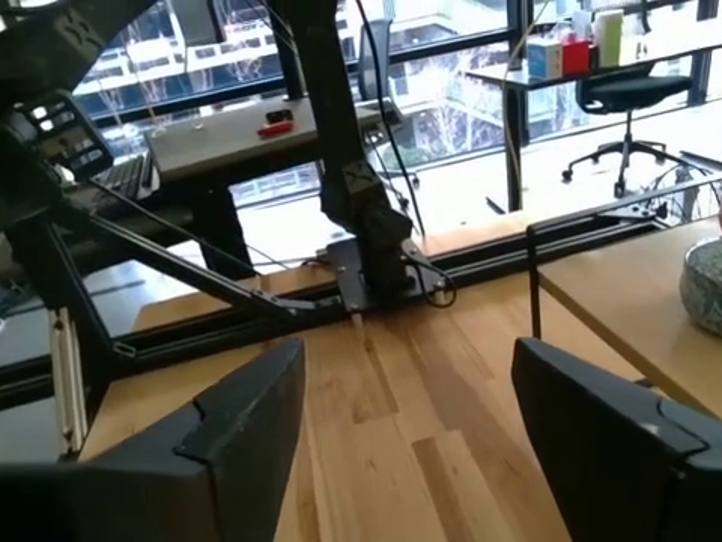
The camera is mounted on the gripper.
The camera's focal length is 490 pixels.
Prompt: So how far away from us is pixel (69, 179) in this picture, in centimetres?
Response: 34.9 cm.

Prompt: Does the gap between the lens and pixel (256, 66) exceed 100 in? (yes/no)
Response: yes

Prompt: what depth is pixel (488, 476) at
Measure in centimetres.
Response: 38.0 cm from the camera.

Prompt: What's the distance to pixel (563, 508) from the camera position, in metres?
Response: Pixel (563, 508) sits about 0.085 m away.

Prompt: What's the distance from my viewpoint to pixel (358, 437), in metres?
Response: Its depth is about 0.441 m.

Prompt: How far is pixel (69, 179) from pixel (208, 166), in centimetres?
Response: About 58.0 cm.

